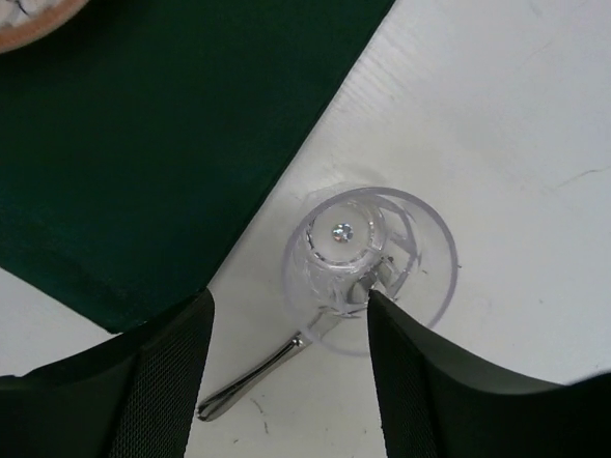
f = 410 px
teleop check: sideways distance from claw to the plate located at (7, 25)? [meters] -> It's 0.14 m to the left.
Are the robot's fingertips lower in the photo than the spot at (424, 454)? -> No.
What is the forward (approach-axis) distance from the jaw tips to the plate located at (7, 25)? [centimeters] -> Still 13 cm.
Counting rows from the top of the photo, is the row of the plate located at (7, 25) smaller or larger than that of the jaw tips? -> The row number is smaller for the plate located at (7, 25).
